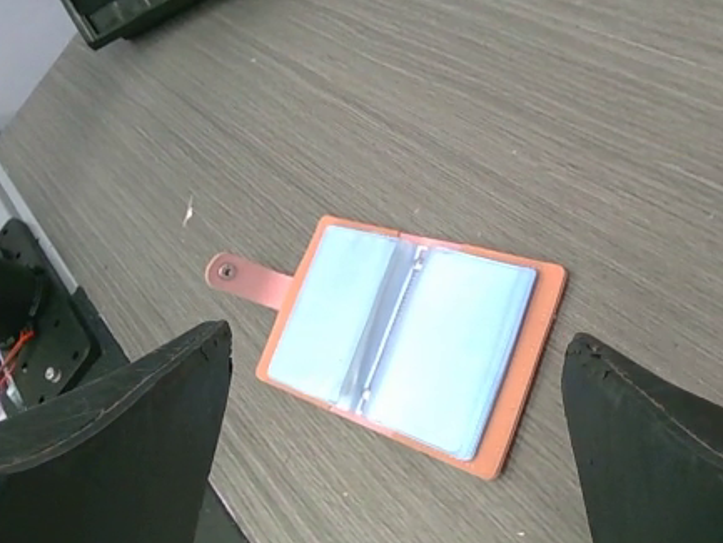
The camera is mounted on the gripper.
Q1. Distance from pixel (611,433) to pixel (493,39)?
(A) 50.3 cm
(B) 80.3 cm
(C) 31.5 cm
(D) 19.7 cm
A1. (C)

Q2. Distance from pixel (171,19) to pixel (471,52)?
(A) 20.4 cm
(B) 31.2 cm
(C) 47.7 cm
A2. (B)

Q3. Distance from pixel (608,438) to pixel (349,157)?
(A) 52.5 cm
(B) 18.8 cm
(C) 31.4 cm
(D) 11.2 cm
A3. (C)

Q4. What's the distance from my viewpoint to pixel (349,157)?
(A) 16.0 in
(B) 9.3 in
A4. (A)

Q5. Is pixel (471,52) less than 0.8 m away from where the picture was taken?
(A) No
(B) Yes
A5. (B)

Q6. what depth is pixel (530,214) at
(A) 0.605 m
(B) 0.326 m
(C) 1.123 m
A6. (B)

